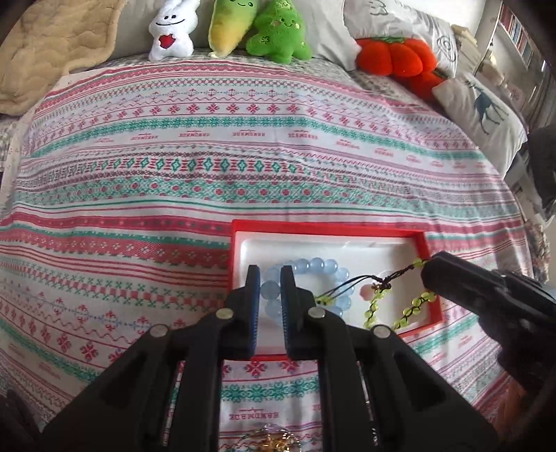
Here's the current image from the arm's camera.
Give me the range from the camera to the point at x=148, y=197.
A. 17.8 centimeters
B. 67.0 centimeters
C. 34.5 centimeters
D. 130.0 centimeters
A
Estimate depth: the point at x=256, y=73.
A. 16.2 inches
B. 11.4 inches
B
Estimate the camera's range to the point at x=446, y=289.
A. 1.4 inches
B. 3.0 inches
B
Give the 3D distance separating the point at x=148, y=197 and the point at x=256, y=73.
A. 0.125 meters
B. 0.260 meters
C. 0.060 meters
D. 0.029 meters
B
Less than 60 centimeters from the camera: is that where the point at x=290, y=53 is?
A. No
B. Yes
B
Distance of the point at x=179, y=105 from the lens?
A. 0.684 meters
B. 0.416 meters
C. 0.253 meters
C
